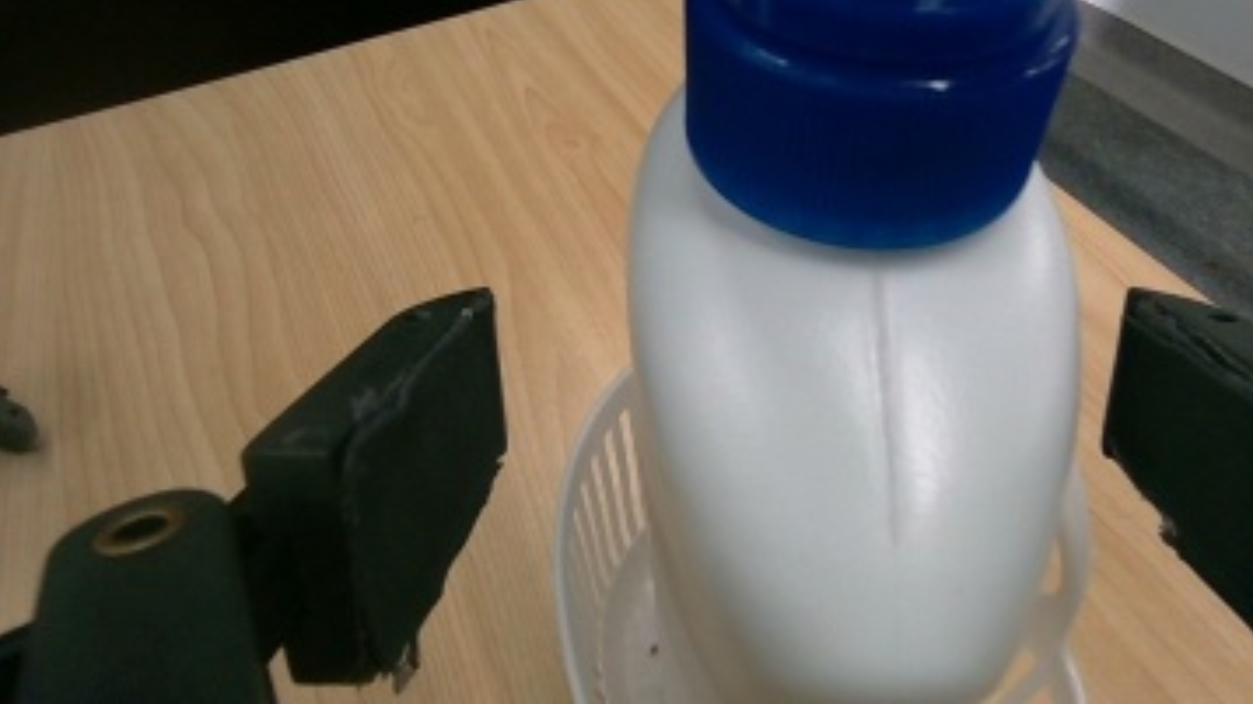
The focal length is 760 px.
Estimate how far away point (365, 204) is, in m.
0.379
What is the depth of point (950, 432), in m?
0.065
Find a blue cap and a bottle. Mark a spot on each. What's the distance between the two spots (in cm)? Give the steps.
Blue cap: pixel (880, 36), depth ~ 5.9 cm
Bottle: pixel (855, 306), depth ~ 6.8 cm
Gap across the image ~ 2.1 cm
Depth gap = 6.8 - 5.9 = 0.9 cm
Distance = sqrt(gap across the image**2 + depth gap**2) = sqrt(2.1**2 + 0.9**2) = 2.3 cm
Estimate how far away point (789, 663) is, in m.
0.063
